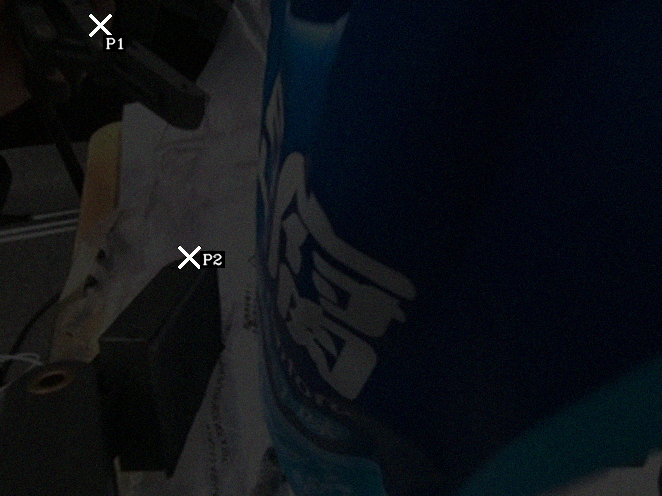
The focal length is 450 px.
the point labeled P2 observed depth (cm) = 10.8
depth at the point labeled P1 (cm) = 19.2
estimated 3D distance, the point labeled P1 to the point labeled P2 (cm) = 14.6
